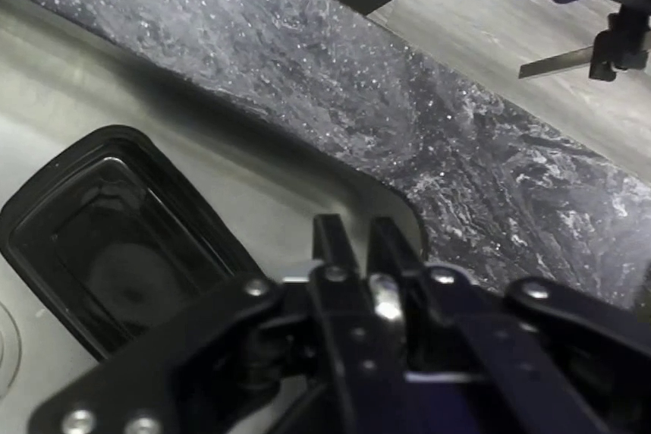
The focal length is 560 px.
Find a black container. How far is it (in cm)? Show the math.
Location: (117, 244)
Endpoints: (46, 305), (192, 186)
Apparent span = sqrt((192 - 46)**2 + (305 - 186)**2) = 188 px
Real span ~ 15.2 cm
Distance from the camera = focal length * real span / apparent span = 560 * 15.2 / 188 = 45.3 cm
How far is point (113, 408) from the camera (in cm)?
8.5
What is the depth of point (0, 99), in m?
0.46
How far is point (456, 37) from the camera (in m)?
1.32
